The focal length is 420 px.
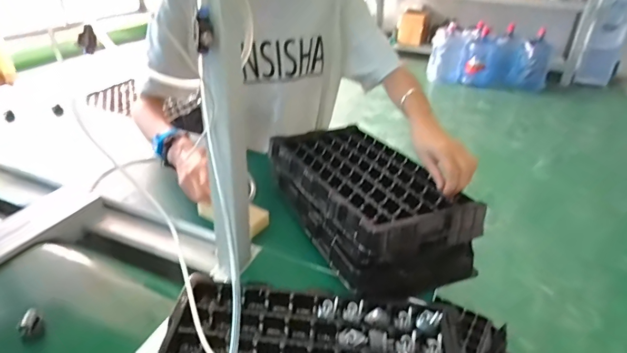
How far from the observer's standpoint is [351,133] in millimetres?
851

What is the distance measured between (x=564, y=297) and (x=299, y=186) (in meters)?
1.411

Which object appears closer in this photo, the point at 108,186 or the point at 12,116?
the point at 108,186

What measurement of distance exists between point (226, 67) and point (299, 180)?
10.47 inches

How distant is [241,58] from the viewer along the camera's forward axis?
1.602 ft

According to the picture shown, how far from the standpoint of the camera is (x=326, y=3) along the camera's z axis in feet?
2.965

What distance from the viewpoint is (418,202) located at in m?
0.618

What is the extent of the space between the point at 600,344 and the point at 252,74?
55.03 inches

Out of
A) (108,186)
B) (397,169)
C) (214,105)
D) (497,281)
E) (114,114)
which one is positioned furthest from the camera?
(497,281)

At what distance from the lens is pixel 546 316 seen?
1.411m

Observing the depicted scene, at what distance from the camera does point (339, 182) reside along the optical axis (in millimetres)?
670

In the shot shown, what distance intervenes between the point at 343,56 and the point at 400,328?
63.5 cm

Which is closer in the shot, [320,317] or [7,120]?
[320,317]

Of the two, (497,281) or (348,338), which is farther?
(497,281)

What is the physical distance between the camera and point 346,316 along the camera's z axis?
0.532 m

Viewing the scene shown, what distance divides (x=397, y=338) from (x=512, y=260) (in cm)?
129.2

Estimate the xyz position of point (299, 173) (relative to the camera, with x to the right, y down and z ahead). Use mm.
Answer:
(-24, -6, 700)

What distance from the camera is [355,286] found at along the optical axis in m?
0.561

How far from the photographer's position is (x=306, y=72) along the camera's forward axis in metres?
0.955

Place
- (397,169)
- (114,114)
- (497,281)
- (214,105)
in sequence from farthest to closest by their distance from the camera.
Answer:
(497,281)
(114,114)
(397,169)
(214,105)

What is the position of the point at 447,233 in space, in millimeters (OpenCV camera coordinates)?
(192, 82, 596)

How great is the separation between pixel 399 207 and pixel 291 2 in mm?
537

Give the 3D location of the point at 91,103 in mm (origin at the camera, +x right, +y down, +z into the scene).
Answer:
(-575, -191, 1077)
